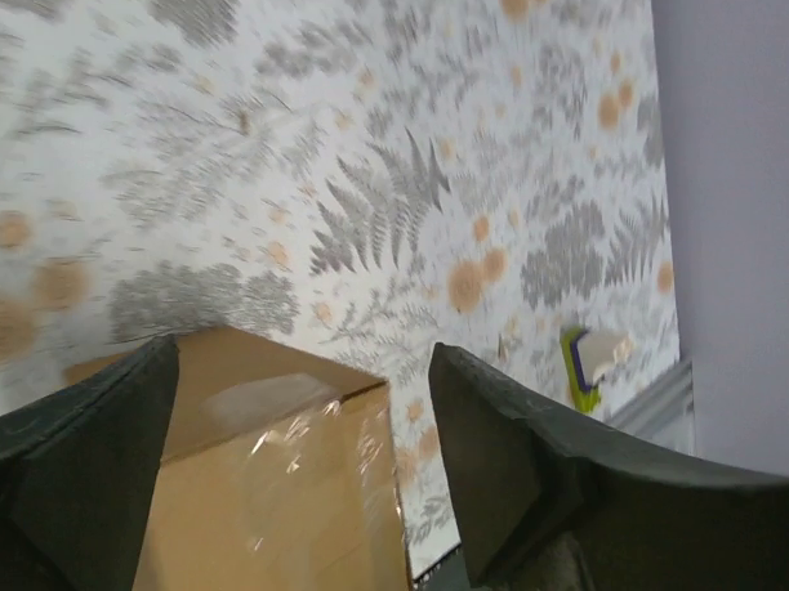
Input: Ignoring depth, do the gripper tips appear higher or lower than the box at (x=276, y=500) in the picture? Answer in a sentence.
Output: The gripper tips are higher in the picture.
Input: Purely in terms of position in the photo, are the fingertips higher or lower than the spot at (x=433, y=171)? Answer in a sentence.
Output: The fingertips are lower in the photo.
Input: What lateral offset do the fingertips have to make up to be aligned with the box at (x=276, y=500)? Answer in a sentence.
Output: The lateral shift required before the jaws line up with the box is 0.5 inches to the left.
